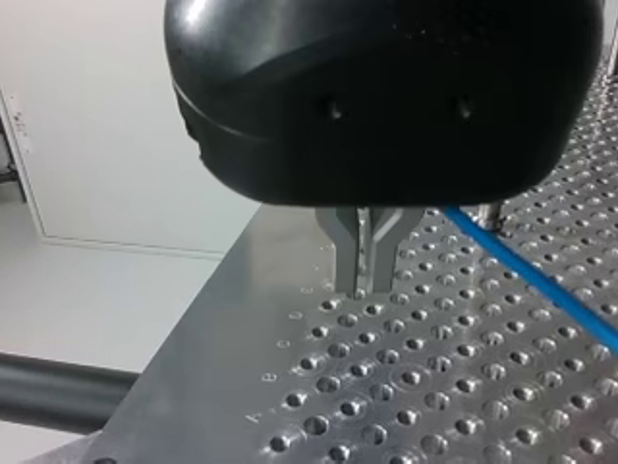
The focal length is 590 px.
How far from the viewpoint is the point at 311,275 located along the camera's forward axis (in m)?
0.285

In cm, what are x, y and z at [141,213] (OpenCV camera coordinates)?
(-44.2, -4.8, 156.4)

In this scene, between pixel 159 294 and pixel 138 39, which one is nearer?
pixel 138 39

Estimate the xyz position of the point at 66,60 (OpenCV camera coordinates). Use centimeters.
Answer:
(-56.4, -39.8, 139.6)

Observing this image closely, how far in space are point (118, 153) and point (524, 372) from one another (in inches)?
55.42

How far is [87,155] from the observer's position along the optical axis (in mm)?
1515

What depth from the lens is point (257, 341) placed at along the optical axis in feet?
0.793

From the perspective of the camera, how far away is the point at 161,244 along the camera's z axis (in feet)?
5.249

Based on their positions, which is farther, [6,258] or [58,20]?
[6,258]

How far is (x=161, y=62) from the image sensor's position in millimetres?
1339

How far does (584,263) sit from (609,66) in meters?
0.363

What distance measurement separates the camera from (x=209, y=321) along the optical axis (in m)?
0.254

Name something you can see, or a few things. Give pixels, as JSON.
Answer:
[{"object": "blue cable", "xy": [580, 319]}]

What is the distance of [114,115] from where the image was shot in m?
1.436

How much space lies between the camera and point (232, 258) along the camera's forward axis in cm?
30.0

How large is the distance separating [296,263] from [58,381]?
12.1 cm

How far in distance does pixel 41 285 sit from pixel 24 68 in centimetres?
52.8

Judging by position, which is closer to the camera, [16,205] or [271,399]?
[271,399]
